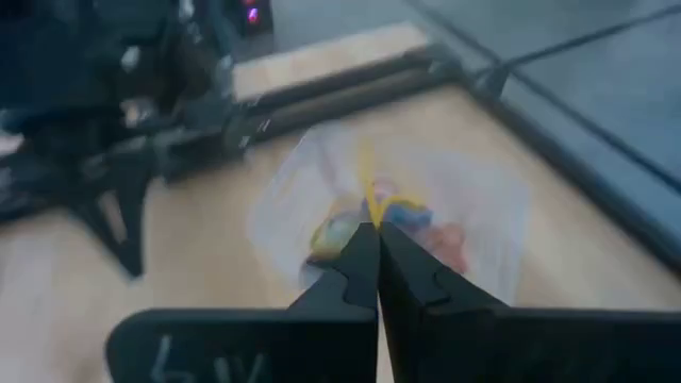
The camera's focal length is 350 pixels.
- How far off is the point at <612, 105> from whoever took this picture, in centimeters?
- It's roughly 171.3 cm from the lens.
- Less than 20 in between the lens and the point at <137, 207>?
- yep
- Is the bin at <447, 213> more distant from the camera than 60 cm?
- nope
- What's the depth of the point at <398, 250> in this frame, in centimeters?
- 8.6 cm or so.
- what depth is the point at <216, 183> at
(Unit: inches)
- Maybe 15.4 in.
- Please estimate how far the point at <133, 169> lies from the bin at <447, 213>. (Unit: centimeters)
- I'd say 28.2 cm.
